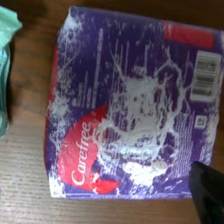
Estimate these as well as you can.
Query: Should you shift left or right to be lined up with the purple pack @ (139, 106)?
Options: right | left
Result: right
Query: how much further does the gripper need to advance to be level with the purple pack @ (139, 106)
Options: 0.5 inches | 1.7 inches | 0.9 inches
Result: 1.7 inches
